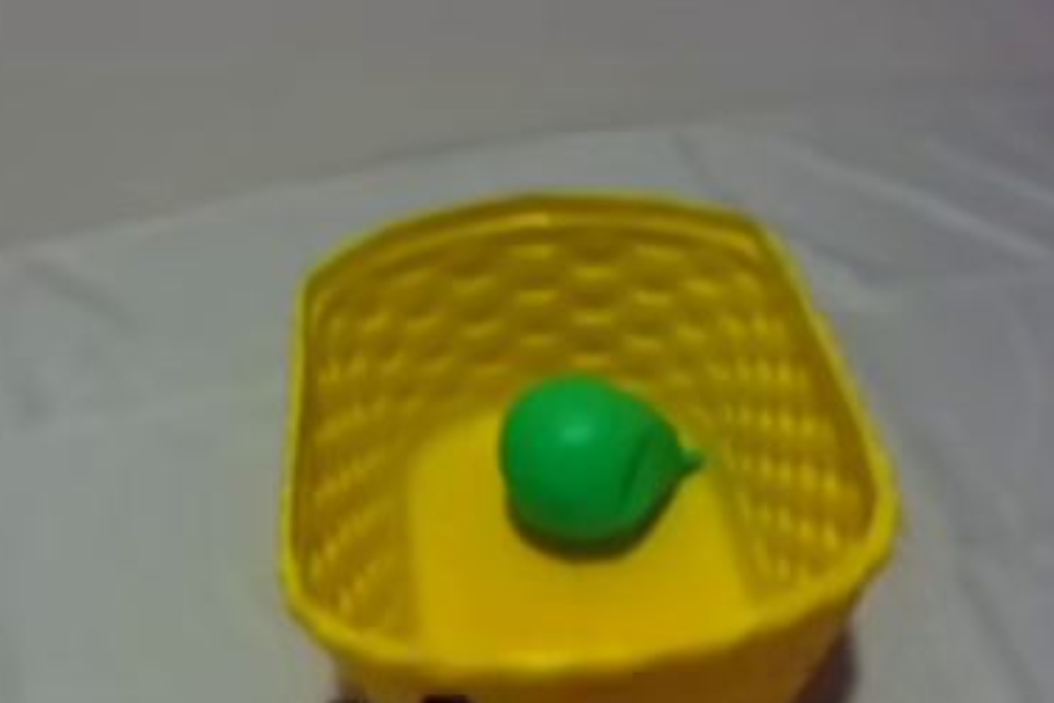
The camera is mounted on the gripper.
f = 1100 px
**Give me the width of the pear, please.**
about 7.1 centimeters

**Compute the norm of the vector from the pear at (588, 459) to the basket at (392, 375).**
about 9.0 centimeters

